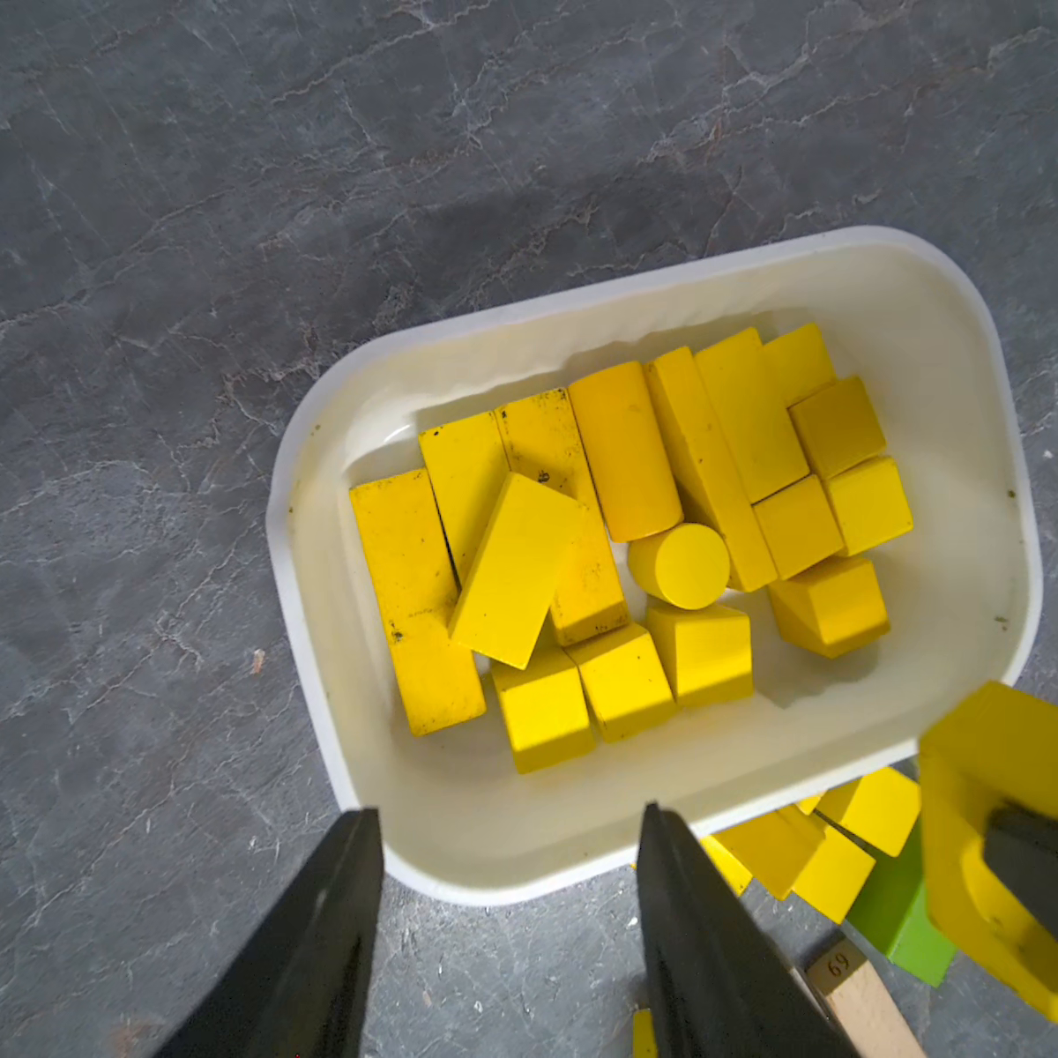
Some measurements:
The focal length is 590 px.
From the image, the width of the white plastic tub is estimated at 16.3 cm.
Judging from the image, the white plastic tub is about 24.6 cm long.
